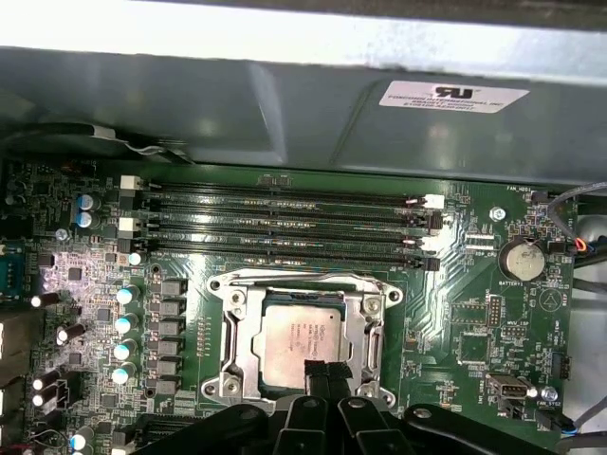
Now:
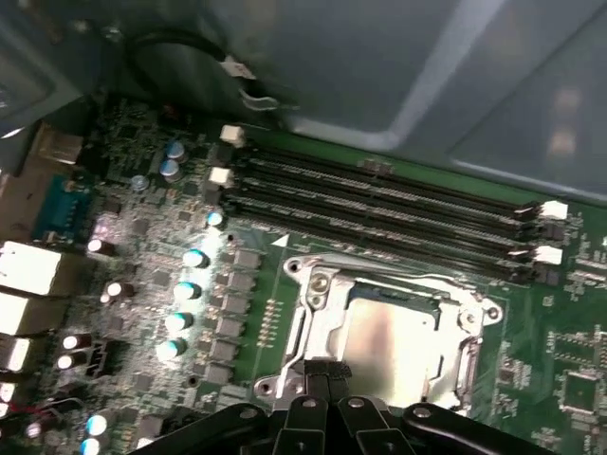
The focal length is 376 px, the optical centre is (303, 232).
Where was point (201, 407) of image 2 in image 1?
[161, 411]
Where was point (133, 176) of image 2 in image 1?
[56, 230]
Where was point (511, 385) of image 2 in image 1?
[416, 352]
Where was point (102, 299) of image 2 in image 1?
[58, 341]
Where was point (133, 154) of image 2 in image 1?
[51, 208]
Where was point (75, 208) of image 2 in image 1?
[12, 269]
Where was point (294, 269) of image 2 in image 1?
[216, 287]
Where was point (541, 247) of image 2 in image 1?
[423, 238]
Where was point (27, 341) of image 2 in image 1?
[1, 392]
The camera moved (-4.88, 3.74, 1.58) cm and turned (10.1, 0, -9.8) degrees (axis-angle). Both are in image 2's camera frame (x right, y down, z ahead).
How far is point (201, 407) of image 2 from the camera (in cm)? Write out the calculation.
In image 1: (161, 411)
Lens distortion: small
Without the rotation = (161, 411) rotated by (-10.1, 0, 9.8) degrees = (109, 469)
Parallax in x = 109 - 201 = -92 px
Pixels from centre = 109 - 303 = -194 px
Depth = (focal length * move right - pixels from centre * move ahead) / parallax = (376 * (-4.88) - (-194) * 1.58) / (-92) = (-1834.88 - (-306.52)) / (-92) = -1528.36 / (-92) = 16.6 cm
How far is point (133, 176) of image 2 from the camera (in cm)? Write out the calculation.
In image 1: (56, 230)
Lens distortion: small
Without the rotation = (56, 230) rotated by (-10.1, 0, 9.8) degrees = (53, 254)
Parallax in x = 53 - 133 = -80 px
Pixels from centre = 53 - 303 = -250 px
Depth = (focal length * move right - pixels from centre * move ahead) / parallax = (376 * (-4.88) - (-250) * 1.58) / (-80) = (-1834.88 - (-395)) / (-80) = -1439.88 / (-80) = 18.0 cm
